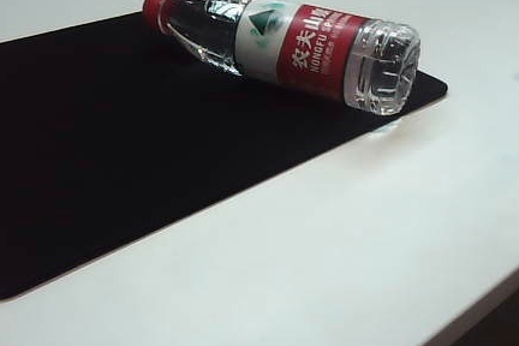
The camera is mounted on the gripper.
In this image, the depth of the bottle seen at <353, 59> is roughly 0.365 m.
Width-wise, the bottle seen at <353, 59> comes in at 0.058 m.
